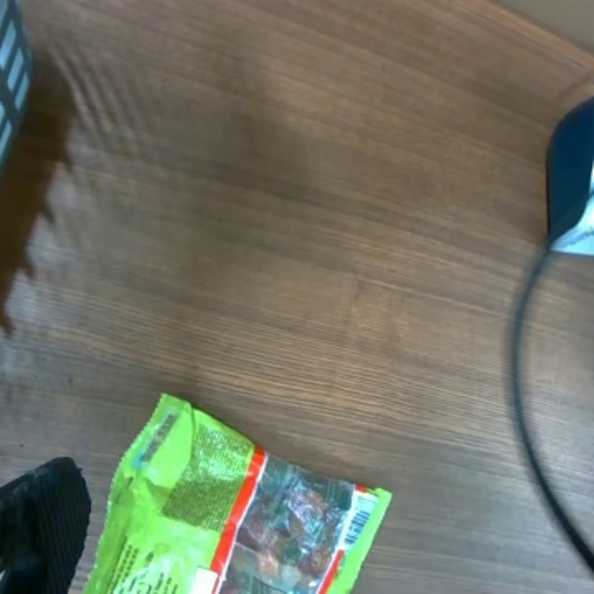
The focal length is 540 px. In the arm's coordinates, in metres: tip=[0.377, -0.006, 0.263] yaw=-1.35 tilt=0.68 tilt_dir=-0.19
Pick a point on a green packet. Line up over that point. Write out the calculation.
Green packet: pixel (228, 525)
Where the gripper would land: (223, 411)
Offset right in the picture ≈ 0.004 m
Offset up in the picture ≈ -0.065 m
Picture right, in the arm's axes = (cos(yaw), sin(yaw)) = (cos(-1.35), sin(-1.35)) = (0.219, -0.976)
Picture up, in the arm's axes = (-sin(yaw), cos(yaw)) = (0.976, 0.219)
Move = offset right × picture right + offset up × picture up = 0.004 × (0.219, -0.976) + (-0.065) × (0.976, 0.219) = (-0.063, -0.018) m
Target = tip + move = (0.377, -0.006) + (-0.063, -0.018) = (0.314, -0.024) m
Length of the move = √((-0.063)² + (-0.018)²) = 0.066 m
Lined up to begin with (within 0.02 m)? 0.066 ≥ 0.02, so no
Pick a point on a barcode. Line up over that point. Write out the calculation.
Barcode: pixel (363, 505)
Where the gripper would land: (223, 411)
Offset right in the picture ≈ 0.092 m
Offset up in the picture ≈ -0.061 m
Picture right, in the arm's axes = (cos(yaw), sin(yaw)) = (cos(-1.35), sin(-1.35)) = (0.219, -0.976)
Picture up, in the arm's axes = (-sin(yaw), cos(yaw)) = (0.976, 0.219)
Move = offset right × picture right + offset up × picture up = 0.092 × (0.219, -0.976) + (-0.061) × (0.976, 0.219) = (-0.039, -0.103) m
Target = tip + move = (0.377, -0.006) + (-0.039, -0.103) = (0.338, -0.109) m
Length of the move = √((-0.039)² + (-0.103)²) = 0.110 m
Lined up to begin with (within 0.02 m)? 0.110 ≥ 0.02, so no
